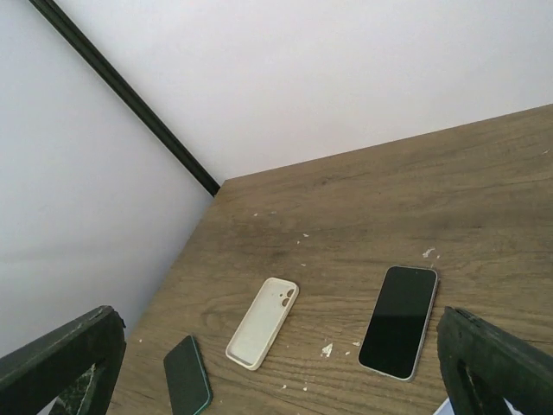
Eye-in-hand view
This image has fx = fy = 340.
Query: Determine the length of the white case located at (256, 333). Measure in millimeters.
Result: 152 mm
